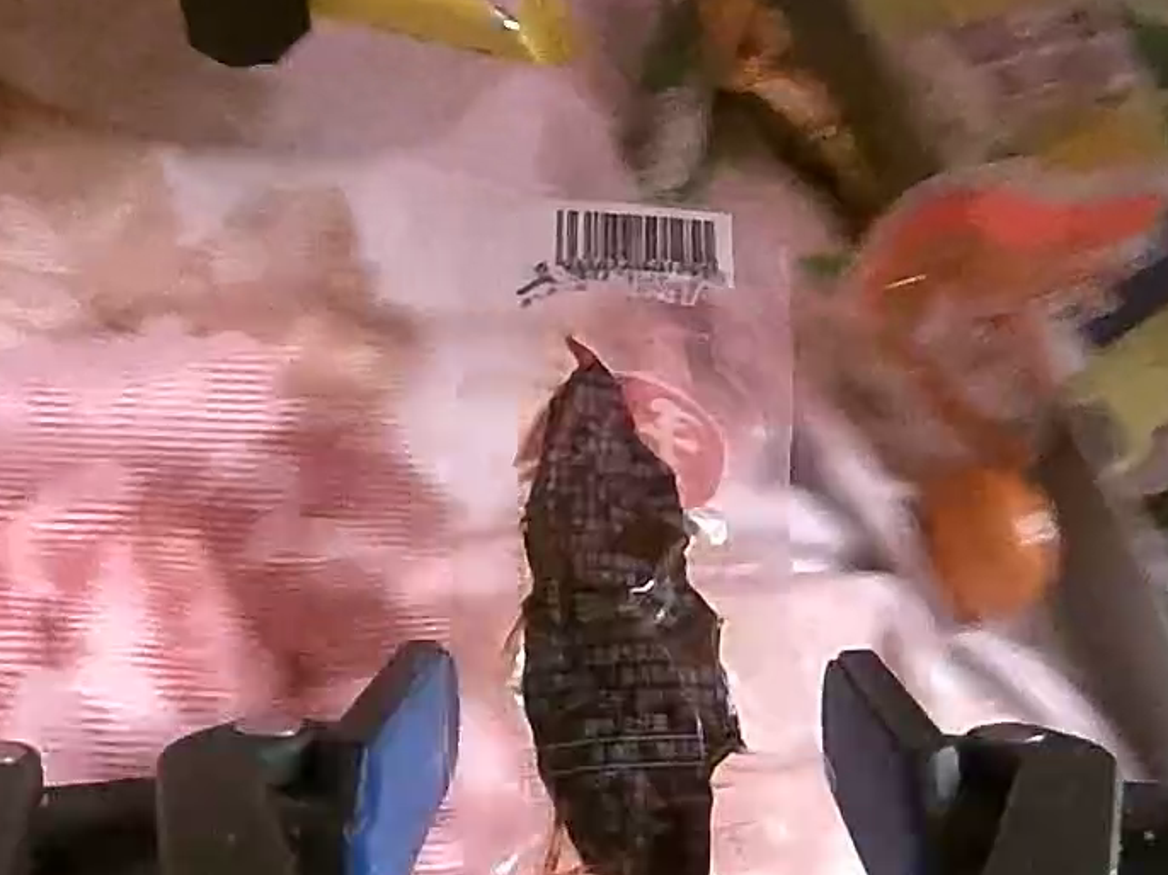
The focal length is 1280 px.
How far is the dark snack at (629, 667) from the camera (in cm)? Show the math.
Physical size ≈ 2.2 cm
Edge pixels: (522, 681), (720, 657)
Apparent size = sqrt((720 - 522)^2 + (681 - 657)^2) = 199 px
Depth = focal length * physical size / apparent size = 1280 * 2.2 / 199 = 14.2 cm
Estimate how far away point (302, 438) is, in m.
0.189
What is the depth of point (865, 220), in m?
0.332
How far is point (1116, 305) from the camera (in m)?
0.371
